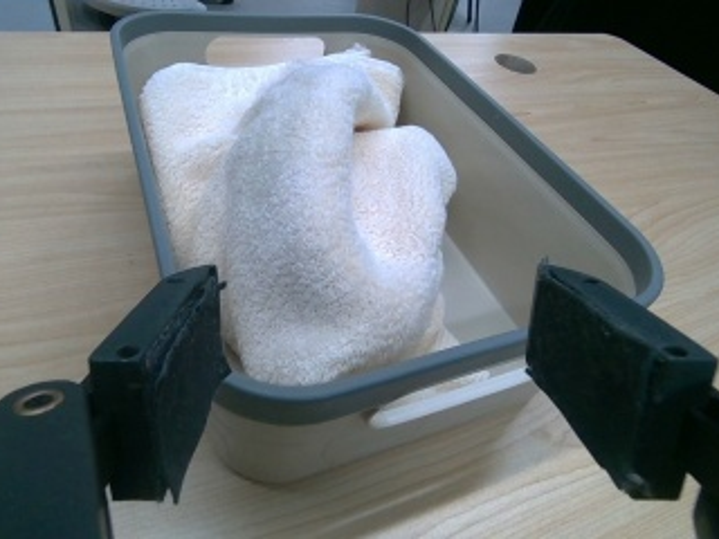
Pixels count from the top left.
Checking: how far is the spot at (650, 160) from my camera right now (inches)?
18.5 in.

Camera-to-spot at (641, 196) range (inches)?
16.6 in.

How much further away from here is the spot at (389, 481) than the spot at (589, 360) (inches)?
5.0 in.

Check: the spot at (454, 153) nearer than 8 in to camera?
Nope.

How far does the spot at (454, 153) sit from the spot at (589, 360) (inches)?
9.4 in.

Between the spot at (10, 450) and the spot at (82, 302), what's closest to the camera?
The spot at (10, 450).

